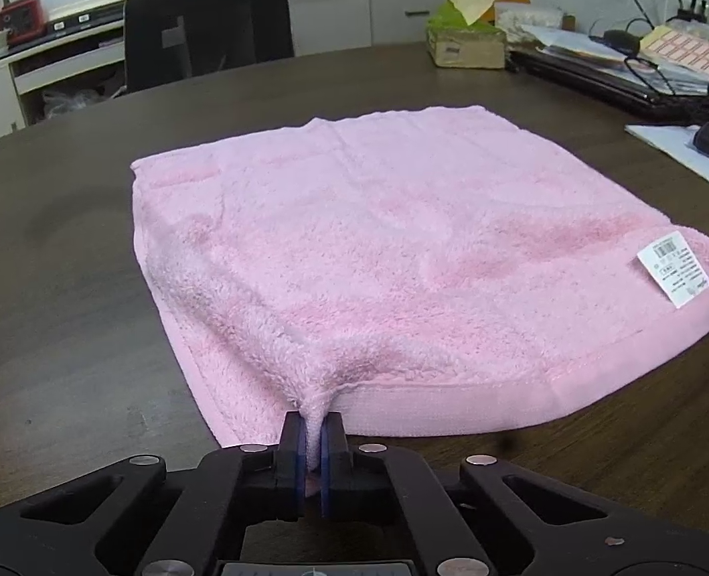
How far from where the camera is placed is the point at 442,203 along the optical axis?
11.82 inches

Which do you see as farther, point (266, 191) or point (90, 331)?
point (266, 191)

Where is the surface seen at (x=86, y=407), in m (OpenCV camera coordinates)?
(-0.113, 0.050, 0.185)

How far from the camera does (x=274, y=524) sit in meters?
0.145

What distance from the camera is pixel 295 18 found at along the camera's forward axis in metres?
1.600

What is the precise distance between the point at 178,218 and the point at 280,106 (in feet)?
0.826

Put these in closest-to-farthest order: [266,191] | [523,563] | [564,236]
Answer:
[523,563]
[564,236]
[266,191]

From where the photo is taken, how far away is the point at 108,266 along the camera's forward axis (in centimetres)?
26.9

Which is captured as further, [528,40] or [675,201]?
[528,40]

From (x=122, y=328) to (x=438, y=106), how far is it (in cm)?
38.0

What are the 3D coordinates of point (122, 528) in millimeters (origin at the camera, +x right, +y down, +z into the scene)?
(-38, 40, 70)

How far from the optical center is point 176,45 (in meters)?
1.149

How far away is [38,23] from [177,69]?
841mm

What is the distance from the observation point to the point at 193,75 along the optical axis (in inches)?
47.14

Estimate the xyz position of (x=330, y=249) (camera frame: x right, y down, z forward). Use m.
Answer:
(-0.012, -0.020, 0.261)

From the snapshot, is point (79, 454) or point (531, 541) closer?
point (531, 541)

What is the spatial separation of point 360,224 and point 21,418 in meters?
0.203

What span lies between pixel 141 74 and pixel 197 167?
1034 millimetres

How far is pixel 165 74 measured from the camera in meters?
1.180

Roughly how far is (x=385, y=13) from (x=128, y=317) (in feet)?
6.068

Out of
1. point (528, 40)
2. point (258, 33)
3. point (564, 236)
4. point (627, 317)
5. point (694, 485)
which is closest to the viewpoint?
point (694, 485)

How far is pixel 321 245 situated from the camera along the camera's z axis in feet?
0.868

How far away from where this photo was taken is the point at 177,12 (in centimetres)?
110.2
